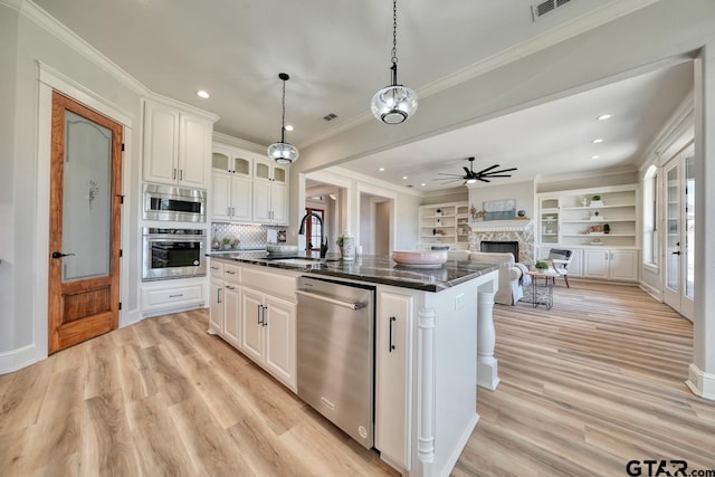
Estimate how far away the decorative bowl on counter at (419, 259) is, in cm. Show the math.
Endpoints: (392, 258), (447, 258)
Actual span: about 37.1 cm
Span in the image = 447 - 392 = 55 px
Focal length: about 260 px
Distance = focal length * actual span / span in the image = 260 * 37.1 / 55 = 175.4 cm
